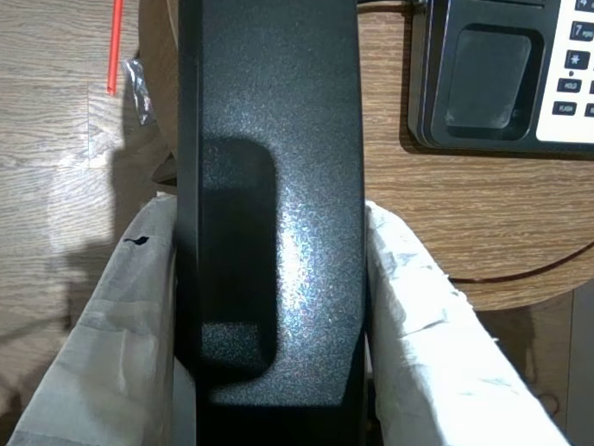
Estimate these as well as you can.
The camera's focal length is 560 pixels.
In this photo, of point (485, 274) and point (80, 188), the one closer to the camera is point (485, 274).
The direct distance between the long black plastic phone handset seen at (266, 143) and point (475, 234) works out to 12.0 inches.
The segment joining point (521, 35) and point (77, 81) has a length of 26.7 inches.
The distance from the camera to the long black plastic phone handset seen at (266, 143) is 3.8 inches.
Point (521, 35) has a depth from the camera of 12.8 inches.
